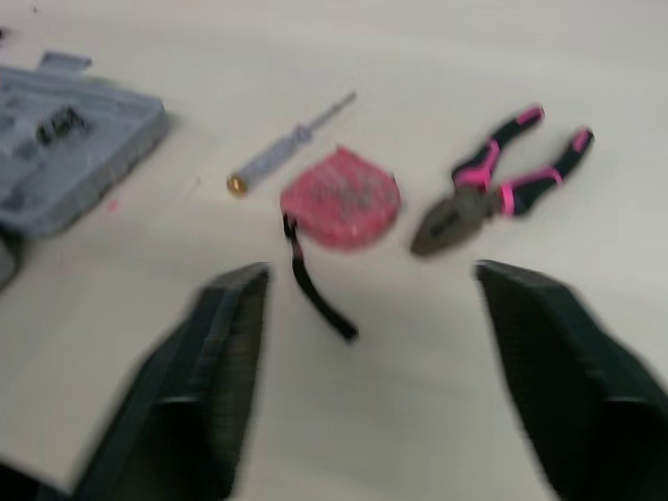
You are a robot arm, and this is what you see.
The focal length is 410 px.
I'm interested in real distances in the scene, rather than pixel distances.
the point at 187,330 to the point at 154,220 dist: 19cm.
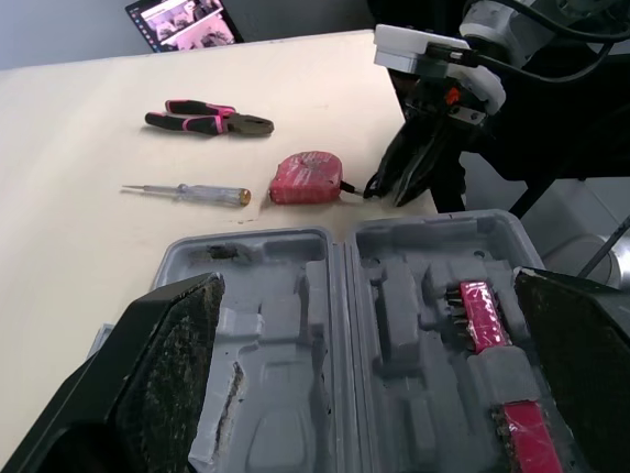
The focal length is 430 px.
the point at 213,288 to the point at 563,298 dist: 7cm.
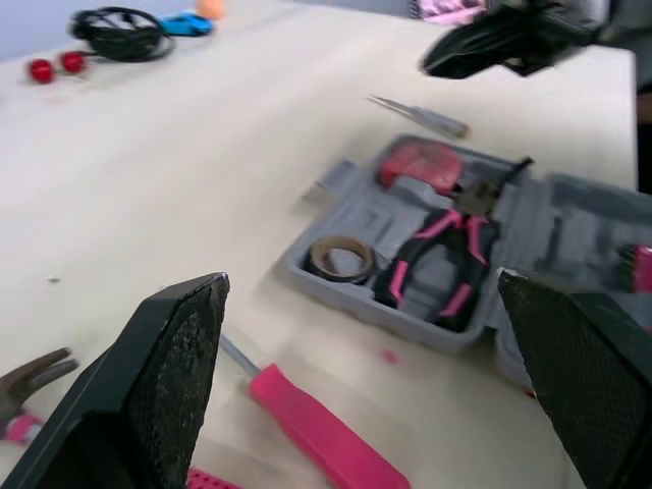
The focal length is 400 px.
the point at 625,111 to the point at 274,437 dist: 52cm.
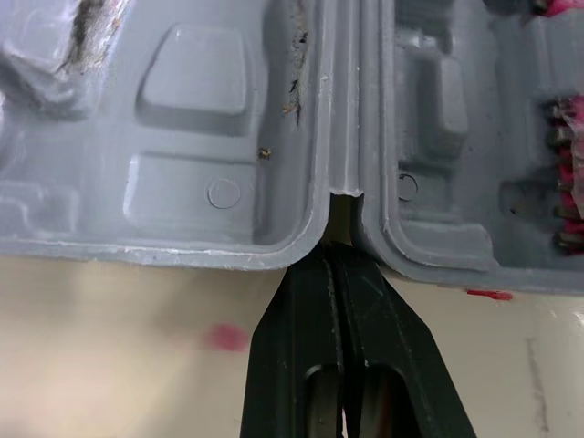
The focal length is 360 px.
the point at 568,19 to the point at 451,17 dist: 4cm.
